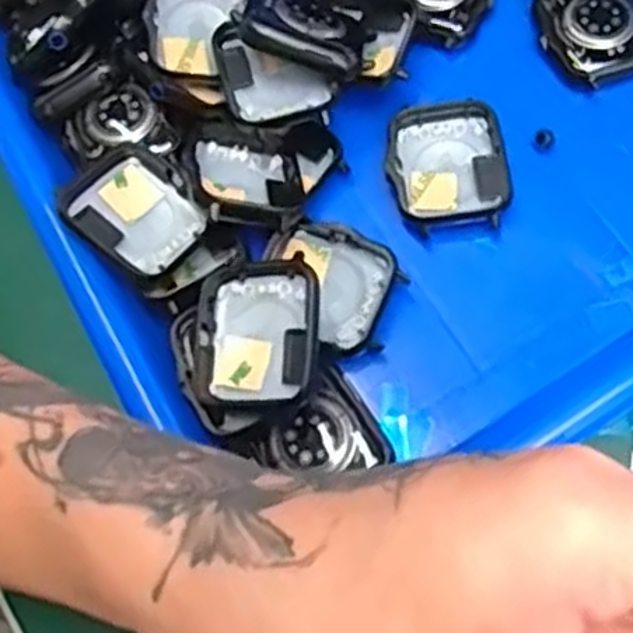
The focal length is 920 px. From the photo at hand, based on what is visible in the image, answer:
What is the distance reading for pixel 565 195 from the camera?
0.303 m

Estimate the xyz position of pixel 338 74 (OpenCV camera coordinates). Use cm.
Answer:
(0.7, -8.0, 29.5)

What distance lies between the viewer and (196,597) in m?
0.185

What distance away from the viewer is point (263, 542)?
0.183m

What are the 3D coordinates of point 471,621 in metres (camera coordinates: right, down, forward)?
(0.026, 0.050, 0.163)

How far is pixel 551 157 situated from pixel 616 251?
0.039m

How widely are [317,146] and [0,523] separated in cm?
15.9

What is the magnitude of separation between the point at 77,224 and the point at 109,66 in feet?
0.194

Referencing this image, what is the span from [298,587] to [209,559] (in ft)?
0.068

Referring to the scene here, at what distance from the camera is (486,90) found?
32.1 centimetres

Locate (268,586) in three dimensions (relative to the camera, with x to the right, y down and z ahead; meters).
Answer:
(-0.009, 0.048, 0.177)

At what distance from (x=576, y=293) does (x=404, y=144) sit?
2.96 inches

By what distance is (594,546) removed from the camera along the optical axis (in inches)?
6.14

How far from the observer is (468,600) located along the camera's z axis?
162 mm

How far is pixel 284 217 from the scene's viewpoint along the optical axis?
11.35 inches

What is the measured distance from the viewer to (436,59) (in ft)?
1.079

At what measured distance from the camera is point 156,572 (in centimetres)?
19.0
